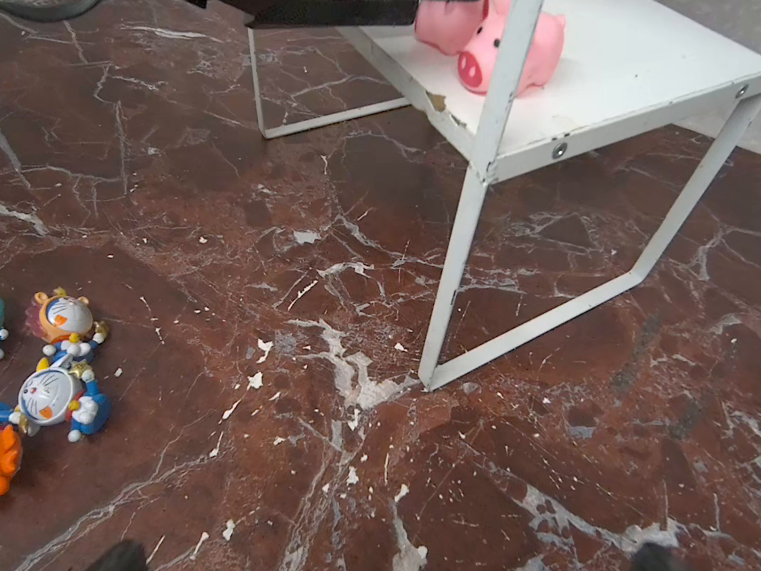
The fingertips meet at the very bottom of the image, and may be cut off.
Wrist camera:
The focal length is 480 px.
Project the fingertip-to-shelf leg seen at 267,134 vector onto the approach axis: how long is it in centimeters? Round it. About 41 cm.
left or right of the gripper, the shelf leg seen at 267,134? Left.
